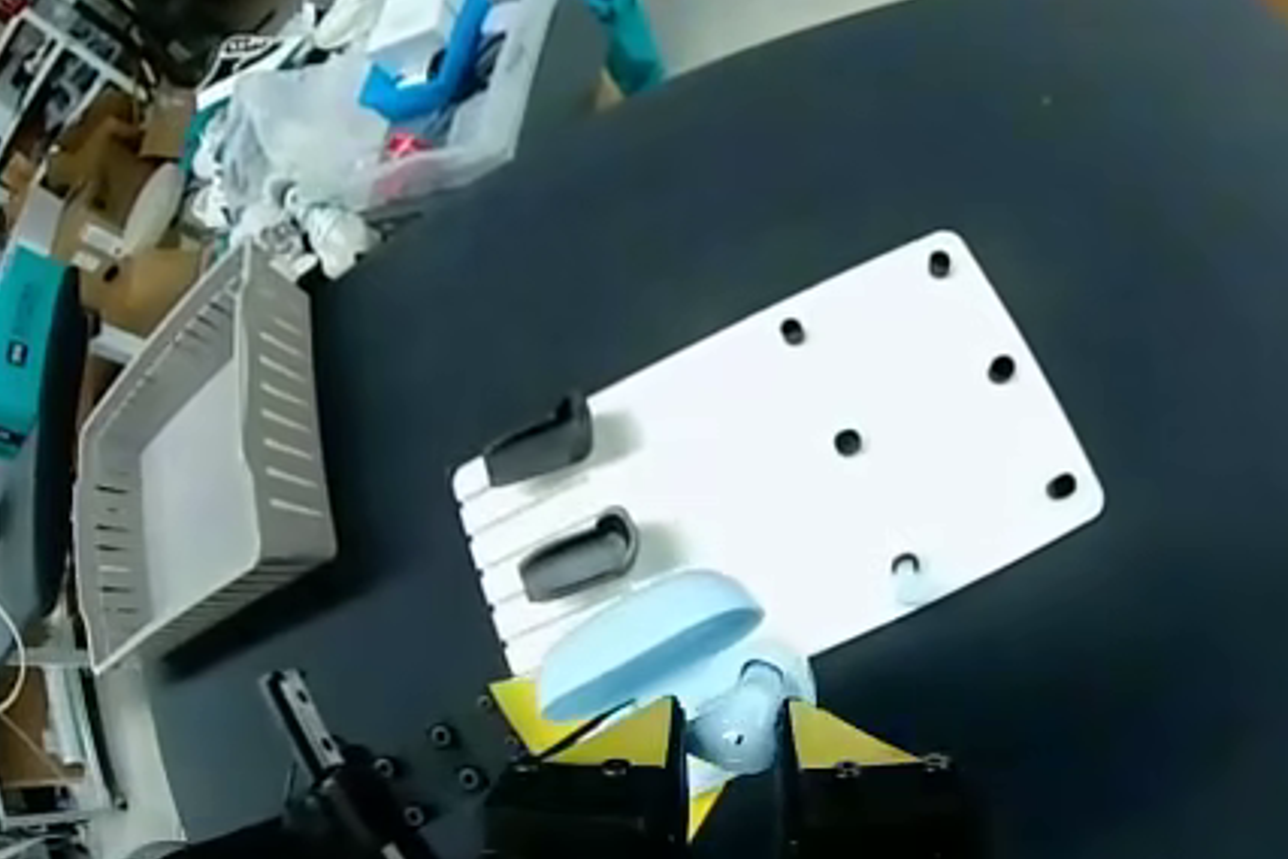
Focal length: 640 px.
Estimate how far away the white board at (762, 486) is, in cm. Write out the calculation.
Physical size ≈ 15.8 cm
Endpoints: (696, 346), (837, 644)
Size in pixels = √((837 − 696)² + (644 − 346)²) = 330 px
Distance from the camera = focal length × physical size ÷ size in pixels = 640 × 15.8 ÷ 330 = 30.6 cm
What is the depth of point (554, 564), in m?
0.280
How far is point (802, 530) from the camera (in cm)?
28.6
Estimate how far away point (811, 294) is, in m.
0.305
